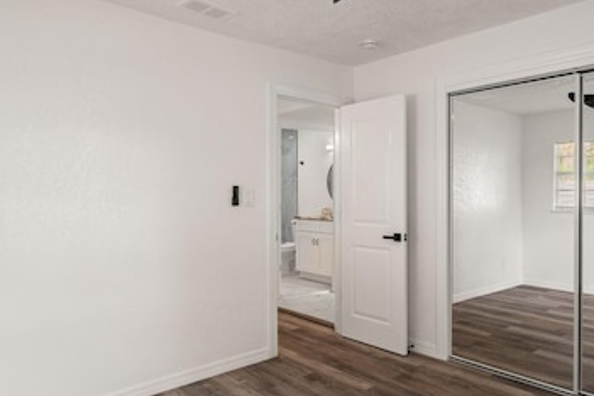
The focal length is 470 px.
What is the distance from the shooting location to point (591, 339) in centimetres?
286

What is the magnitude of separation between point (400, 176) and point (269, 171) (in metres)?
1.06

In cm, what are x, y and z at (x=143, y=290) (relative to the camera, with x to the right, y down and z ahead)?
(-99, 61, 329)

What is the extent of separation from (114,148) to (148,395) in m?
1.63

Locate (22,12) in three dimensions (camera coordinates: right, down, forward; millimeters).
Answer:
(-1483, -1024, 2889)

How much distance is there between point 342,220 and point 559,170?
1.93 metres

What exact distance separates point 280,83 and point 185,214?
1331 mm

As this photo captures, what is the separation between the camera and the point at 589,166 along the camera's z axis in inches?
111

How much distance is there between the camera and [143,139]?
3289mm

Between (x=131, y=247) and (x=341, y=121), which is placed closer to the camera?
(x=131, y=247)

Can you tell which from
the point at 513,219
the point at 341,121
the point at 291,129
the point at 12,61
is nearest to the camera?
the point at 12,61

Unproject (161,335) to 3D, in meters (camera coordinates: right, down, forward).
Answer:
(-0.89, 0.94, 3.36)

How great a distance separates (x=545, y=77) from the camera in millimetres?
3020

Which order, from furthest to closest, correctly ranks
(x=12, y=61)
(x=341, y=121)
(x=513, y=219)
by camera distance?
(x=341, y=121) > (x=513, y=219) > (x=12, y=61)

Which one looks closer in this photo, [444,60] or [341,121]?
[444,60]

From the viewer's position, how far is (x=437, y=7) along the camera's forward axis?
2.98 m

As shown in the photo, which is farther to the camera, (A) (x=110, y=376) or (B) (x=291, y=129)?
(B) (x=291, y=129)

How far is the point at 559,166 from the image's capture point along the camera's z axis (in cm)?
307

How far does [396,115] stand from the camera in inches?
150

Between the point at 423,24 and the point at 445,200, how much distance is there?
4.38ft

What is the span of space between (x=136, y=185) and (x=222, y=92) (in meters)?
0.94

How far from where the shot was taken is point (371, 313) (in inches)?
159

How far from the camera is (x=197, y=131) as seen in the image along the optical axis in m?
3.52
